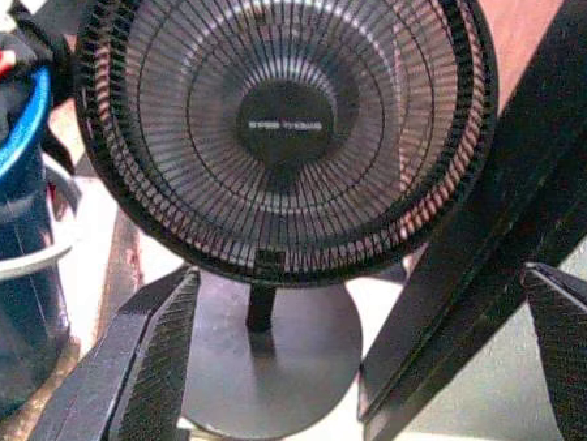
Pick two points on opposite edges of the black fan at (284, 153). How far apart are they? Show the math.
Physical size: about 33.2 cm
Edge pixels: (127, 212), (494, 76)
Size in pixels = sqrt((494 - 127)^2 + (212 - 76)^2) = 391 px
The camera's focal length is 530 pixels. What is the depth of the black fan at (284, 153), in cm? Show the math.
Distance = focal length * physical size / size in pixels = 530 * 33.2 / 391 = 45.0 cm
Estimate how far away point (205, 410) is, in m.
0.729
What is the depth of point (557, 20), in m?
0.352
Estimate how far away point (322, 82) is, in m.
0.427
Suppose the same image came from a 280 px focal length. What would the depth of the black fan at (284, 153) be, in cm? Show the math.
Distance = focal length * physical size / size in pixels = 280 * 33.2 / 391 = 23.8 cm
